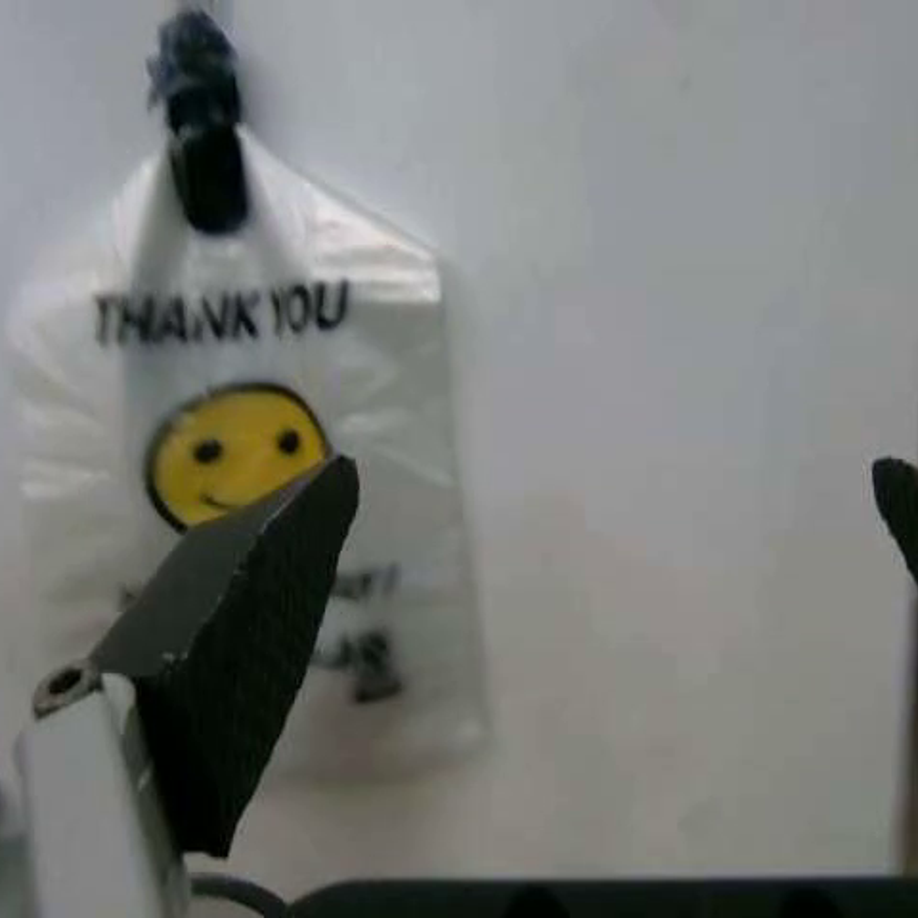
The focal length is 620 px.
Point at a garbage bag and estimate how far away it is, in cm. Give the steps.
Position in the image: (249, 442)
Edges: (22, 479), (451, 432)
Size in the image = sqrt((451 - 22)^2 + (479 - 432)^2) = 432 px
Real size ≈ 29.9 cm
Distance = focal length * real size / size in the image = 620 * 29.9 / 432 = 42.9 cm
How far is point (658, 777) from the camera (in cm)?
51.6
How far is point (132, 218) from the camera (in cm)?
41.3
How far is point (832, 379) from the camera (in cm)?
47.1
